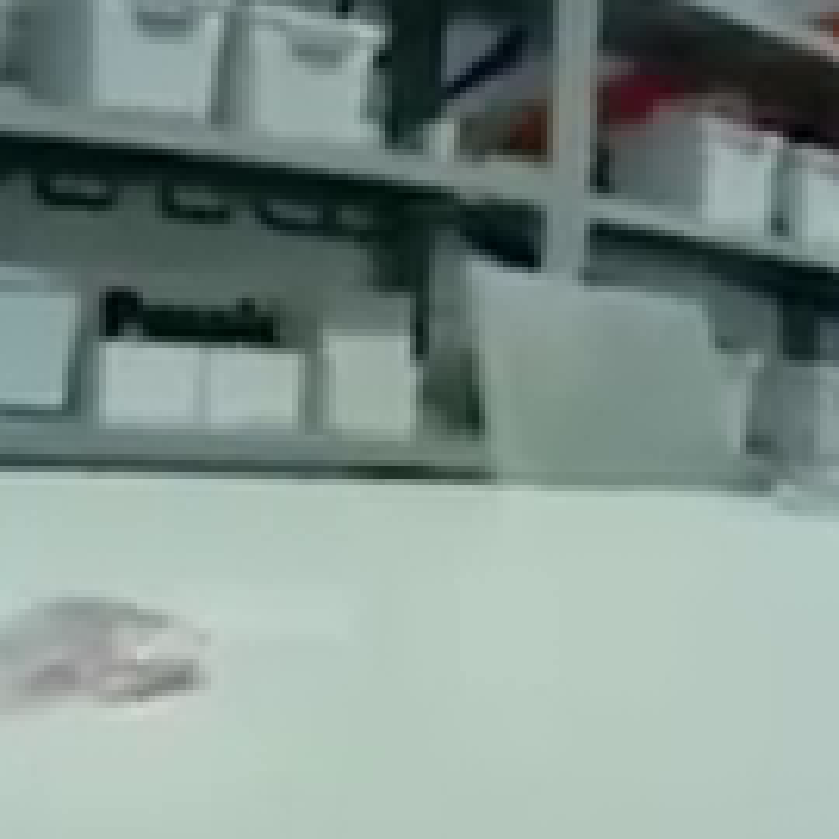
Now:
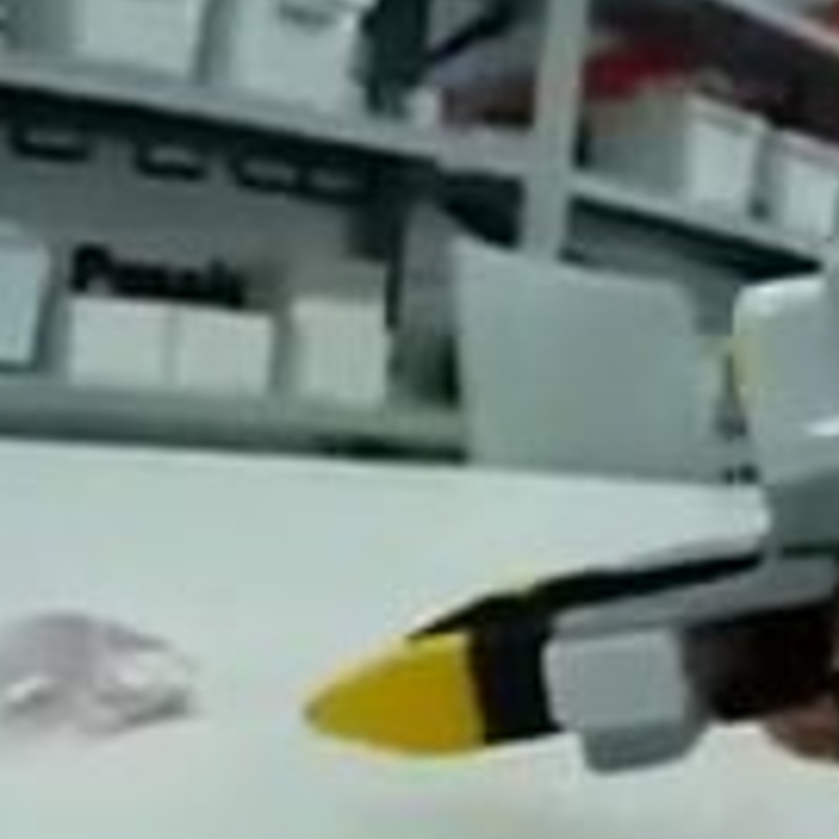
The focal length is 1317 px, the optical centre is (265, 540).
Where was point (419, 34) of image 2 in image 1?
[433, 67]
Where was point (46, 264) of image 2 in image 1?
[76, 309]
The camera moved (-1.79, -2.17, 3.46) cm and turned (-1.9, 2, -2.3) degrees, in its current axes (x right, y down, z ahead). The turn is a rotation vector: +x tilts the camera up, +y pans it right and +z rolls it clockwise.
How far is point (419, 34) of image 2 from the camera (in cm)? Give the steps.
Match in image 1: (433, 67)
Lens distortion: too large to triangulate
Depth by eye ≈ 344.0 cm
